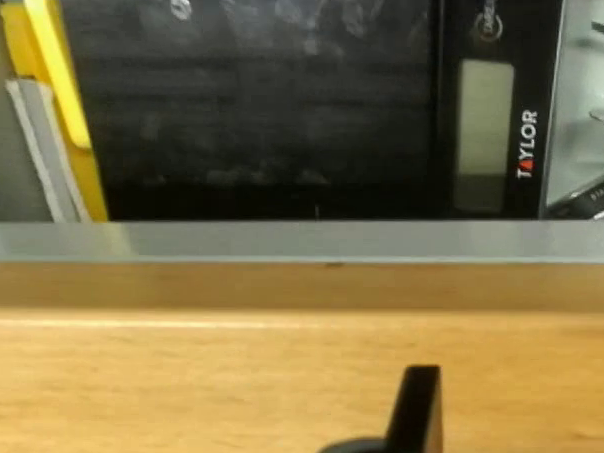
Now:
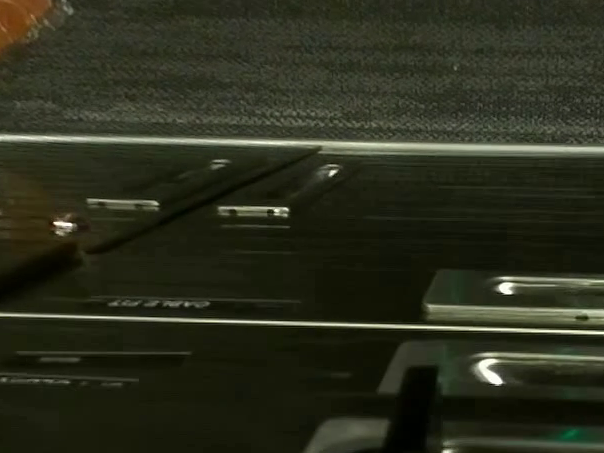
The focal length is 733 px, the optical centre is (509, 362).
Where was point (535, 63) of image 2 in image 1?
out of view
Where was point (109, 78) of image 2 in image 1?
out of view
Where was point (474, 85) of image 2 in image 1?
out of view
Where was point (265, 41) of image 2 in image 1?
out of view
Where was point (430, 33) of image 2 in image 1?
out of view
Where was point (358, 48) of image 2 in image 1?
out of view
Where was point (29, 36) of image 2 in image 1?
out of view
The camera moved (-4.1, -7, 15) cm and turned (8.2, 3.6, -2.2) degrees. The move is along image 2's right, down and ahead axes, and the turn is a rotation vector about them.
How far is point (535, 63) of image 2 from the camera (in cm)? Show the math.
Match in image 1: out of view, so can't triangulate
Depth ≈ 88.9 cm
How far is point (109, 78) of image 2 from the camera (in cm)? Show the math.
Match in image 1: out of view, so can't triangulate
Depth ≈ 93.4 cm
